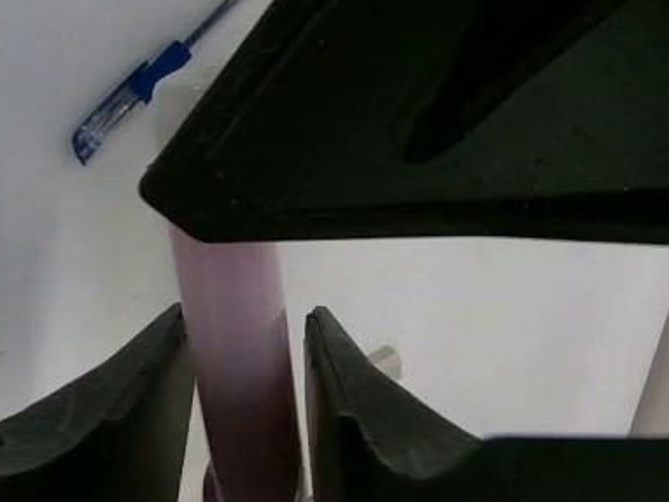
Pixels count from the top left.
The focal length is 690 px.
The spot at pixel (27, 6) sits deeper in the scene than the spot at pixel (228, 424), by 0.14 m.
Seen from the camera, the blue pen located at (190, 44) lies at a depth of 0.29 m.
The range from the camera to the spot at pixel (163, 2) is 0.28 m.
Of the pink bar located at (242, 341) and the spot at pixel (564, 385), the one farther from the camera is the spot at pixel (564, 385).
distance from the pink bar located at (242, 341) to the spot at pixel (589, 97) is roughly 0.06 m
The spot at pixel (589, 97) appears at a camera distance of 0.07 m.
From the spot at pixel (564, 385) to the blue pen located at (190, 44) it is 0.43 m.
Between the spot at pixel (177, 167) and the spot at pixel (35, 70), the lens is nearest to the spot at pixel (177, 167).
